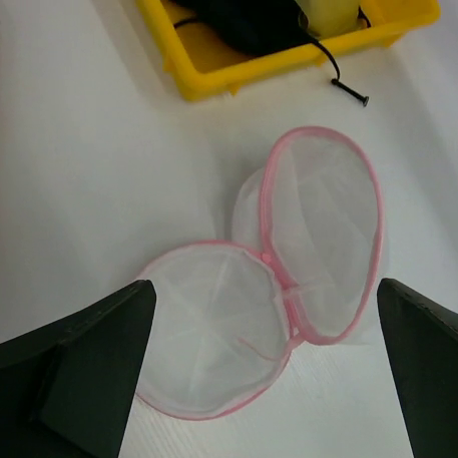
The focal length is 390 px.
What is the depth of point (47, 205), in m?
0.338
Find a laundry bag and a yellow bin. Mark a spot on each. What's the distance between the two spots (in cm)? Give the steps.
Laundry bag: at (293, 280), depth ≈ 37.5 cm
Yellow bin: at (229, 73), depth ≈ 36.4 cm
Offset across the image ≈ 20.3 cm
Depth offset = 37.5 − 36.4 = 1.1 cm
Total distance = √(offset across the image² + depth offset²) = √(20.3² + 1.1²) = 20.3 cm
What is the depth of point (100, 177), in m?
0.361
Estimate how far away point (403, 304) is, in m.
0.122
